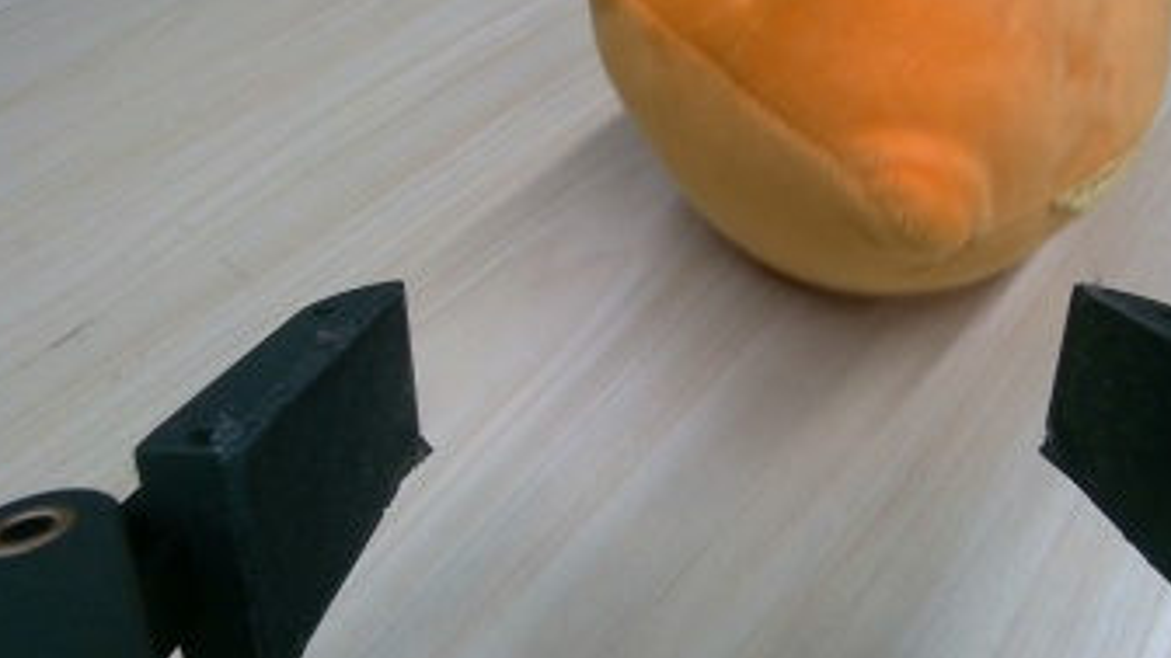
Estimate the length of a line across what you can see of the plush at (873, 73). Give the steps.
Actual size ~ 12.3 cm
Endpoints: (608, 73), (1165, 73)
Size in pixels = 1165 - 608 = 557 px
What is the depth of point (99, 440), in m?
0.196
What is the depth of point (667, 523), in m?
0.170
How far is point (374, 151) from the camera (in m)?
0.264
